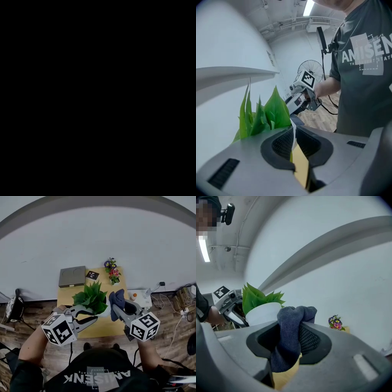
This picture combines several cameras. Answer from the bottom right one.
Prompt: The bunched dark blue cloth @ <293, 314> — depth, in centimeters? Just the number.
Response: 9.2

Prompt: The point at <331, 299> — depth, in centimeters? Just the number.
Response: 45.5

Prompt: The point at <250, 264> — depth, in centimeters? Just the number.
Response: 124.5

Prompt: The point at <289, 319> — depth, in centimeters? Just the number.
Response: 8.8

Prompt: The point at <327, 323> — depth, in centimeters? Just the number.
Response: 50.5

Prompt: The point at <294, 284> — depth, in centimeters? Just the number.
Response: 66.6

